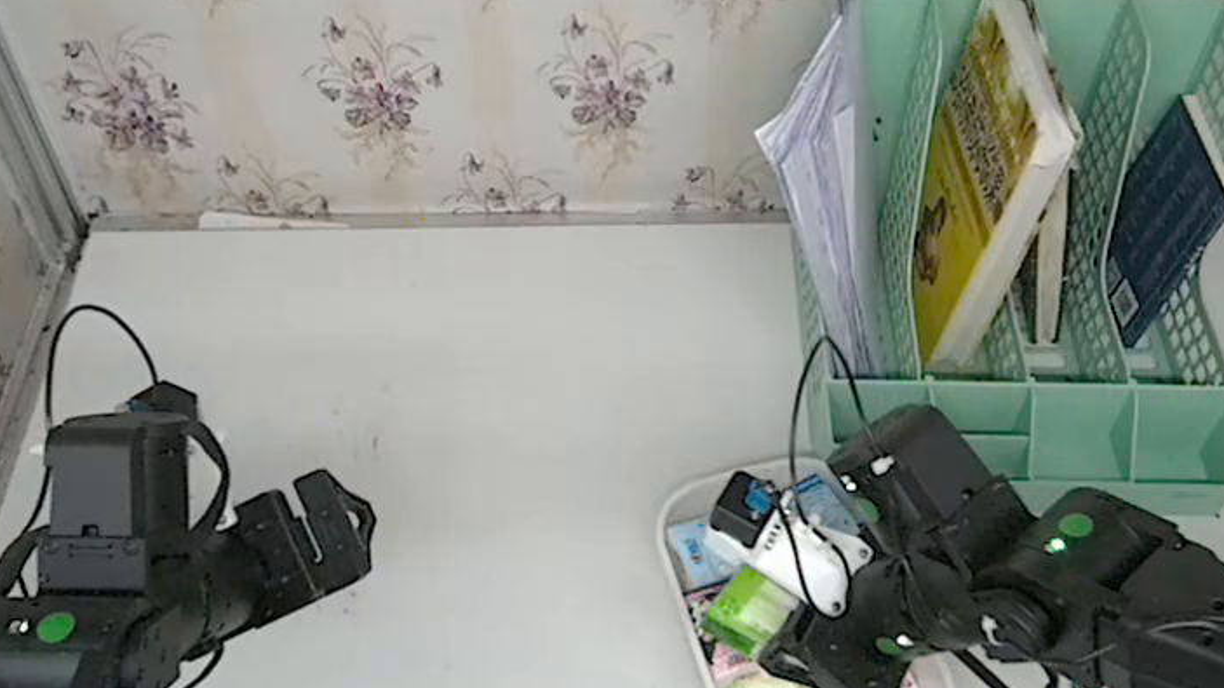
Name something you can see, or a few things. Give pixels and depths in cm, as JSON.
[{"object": "mint green desk organizer", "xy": [1062, 373], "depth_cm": 112.2}, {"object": "dark blue notebook", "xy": [1176, 199], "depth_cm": 106.1}, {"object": "yellow book", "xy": [1005, 134], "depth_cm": 96.1}, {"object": "white paper stack", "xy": [815, 136], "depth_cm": 87.9}]
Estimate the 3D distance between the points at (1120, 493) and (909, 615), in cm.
40.7
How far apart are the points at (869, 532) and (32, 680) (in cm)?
39.8
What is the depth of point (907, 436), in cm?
63.0
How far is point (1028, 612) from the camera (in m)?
0.573
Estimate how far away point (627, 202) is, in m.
1.262
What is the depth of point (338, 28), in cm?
111.7
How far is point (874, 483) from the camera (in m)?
0.644
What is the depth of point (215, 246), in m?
1.247
